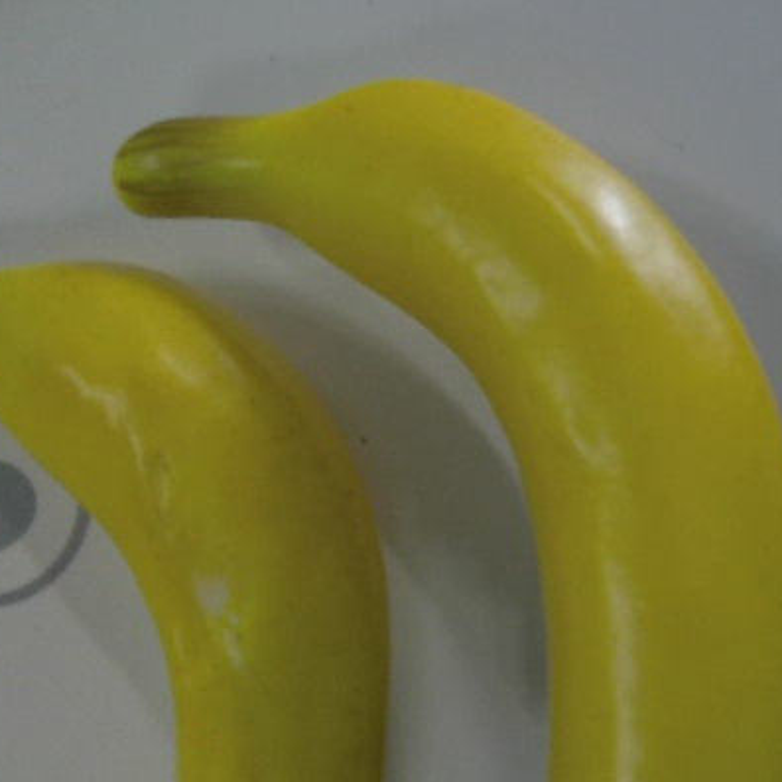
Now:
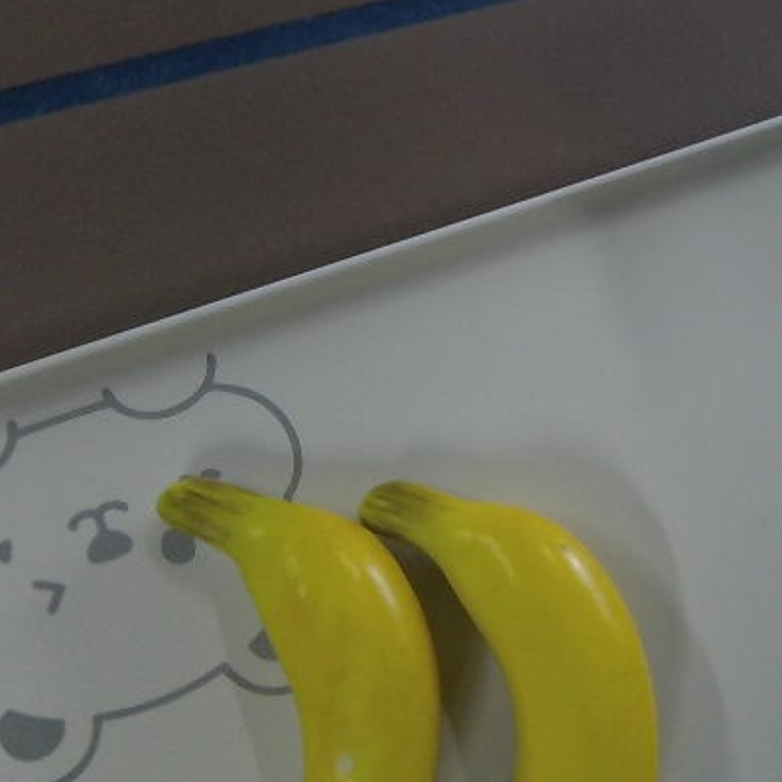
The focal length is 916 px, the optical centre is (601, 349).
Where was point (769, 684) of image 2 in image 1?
[769, 362]
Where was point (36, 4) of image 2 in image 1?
out of view
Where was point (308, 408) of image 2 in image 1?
out of view
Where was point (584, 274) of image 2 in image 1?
out of view
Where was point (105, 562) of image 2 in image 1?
out of view
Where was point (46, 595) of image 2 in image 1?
out of view
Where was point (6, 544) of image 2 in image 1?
out of view
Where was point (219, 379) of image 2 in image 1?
out of view
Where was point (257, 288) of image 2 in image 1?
out of view
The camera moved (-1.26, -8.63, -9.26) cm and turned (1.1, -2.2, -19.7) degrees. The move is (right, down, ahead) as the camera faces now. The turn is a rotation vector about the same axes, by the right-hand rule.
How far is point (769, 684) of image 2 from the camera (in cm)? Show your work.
In image 1: (769, 362)
Lens distortion: small
With the camera's turn undone = (769, 362) rotated by (-1.1, 2.2, 19.7) degrees = (788, 442)
Parallax in y = 442 - 684 = -242 px
Pixels from centre = 442 - 349 = 93 px
Depth = (focal length * move down - pixels from centre * move ahead) / parallax = (916 * (-8.63) - 93 * (-9.26)) / (-242) = (-7905.08 - (-861.18)) / (-242) = -7043.9 / (-242) = 29.1 cm
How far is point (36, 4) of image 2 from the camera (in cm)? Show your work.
In image 1: out of view, so can't triangulate
Depth by eye: about 26.3 cm
